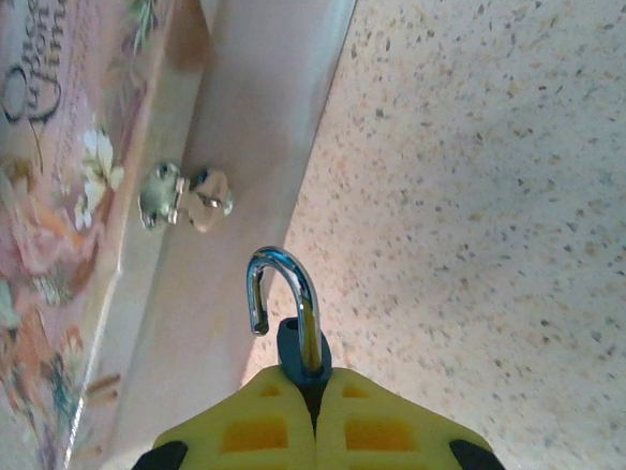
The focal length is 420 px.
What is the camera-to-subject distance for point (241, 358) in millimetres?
209

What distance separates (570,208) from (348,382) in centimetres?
9.9

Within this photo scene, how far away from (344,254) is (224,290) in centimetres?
5.4

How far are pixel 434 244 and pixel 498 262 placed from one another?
0.02m

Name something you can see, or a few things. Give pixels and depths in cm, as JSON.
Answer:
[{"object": "padlock", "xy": [300, 355], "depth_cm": 9.0}]

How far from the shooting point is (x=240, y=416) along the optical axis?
0.234ft

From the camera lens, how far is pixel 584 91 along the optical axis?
133mm

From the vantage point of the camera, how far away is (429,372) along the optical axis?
0.16 m

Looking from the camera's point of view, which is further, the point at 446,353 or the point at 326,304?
the point at 326,304

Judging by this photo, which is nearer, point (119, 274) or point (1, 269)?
point (119, 274)

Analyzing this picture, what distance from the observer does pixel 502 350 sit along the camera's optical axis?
0.14 meters

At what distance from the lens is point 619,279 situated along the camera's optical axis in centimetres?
12.7

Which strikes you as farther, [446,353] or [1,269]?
[1,269]

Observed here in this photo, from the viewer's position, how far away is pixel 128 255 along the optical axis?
13.5 cm

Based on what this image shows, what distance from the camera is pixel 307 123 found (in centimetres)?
18.5

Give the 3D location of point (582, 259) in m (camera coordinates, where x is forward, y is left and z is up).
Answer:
(0.132, -0.085, -0.008)

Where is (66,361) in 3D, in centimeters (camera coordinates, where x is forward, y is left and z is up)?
(15.0, 8.9, -4.6)

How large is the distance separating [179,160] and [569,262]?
0.428 feet
